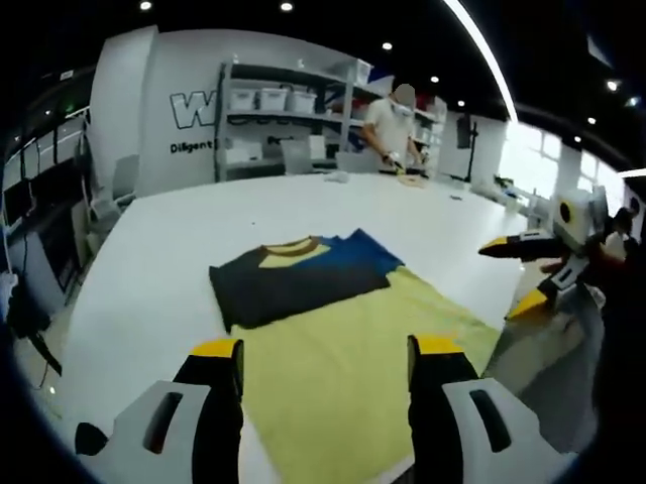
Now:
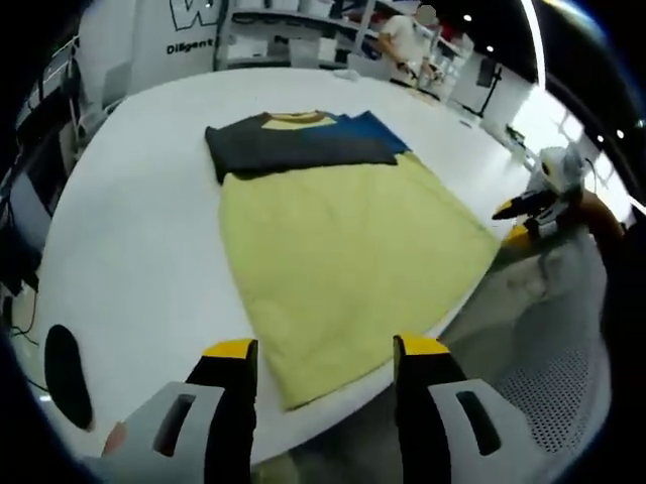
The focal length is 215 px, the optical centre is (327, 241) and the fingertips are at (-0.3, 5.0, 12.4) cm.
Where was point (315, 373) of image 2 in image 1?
out of view
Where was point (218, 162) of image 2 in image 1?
[224, 310]
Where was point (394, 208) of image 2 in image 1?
[388, 337]
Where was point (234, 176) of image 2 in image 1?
[240, 327]
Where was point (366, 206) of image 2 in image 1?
[362, 342]
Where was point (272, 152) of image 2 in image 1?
[271, 298]
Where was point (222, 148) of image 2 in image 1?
[226, 295]
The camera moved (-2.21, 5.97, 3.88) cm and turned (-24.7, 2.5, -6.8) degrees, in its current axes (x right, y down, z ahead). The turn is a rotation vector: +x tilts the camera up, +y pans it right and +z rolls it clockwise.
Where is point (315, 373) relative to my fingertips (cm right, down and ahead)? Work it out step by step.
In image 1: out of view, so can't triangulate
Depth ≈ 13.3 cm
Right of the camera ≈ -0.9 cm
Down from the camera ≈ 9.5 cm
Offset = (right, down, depth) - fingertips = (-0.9, 9.5, 13.3) - (-0.3, 5.0, 12.4) = (-0.6, 4.5, 0.9) cm
Would the fingertips close on that exact spot? no
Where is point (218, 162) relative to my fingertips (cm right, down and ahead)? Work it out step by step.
In image 1: (224, 310)
Lens distortion: too large to triangulate
Depth ≈ 22.8 cm
Right of the camera ≈ -13.4 cm
Down from the camera ≈ -9.7 cm
Offset = (right, down, depth) - fingertips = (-13.4, -9.7, 22.8) - (-0.3, 5.0, 12.4) = (-13.1, -14.7, 10.4) cm
Would the fingertips close on that exact spot? no
